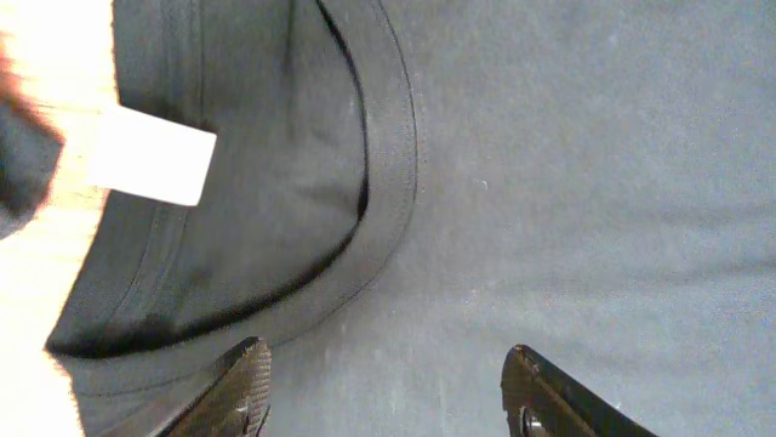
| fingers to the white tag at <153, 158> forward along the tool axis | 7.5 cm. |
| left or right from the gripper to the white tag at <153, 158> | Left. |
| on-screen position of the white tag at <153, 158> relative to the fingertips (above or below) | Above. |
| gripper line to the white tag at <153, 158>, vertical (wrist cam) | Up by 2.7 cm. |
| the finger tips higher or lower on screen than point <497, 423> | Higher. |
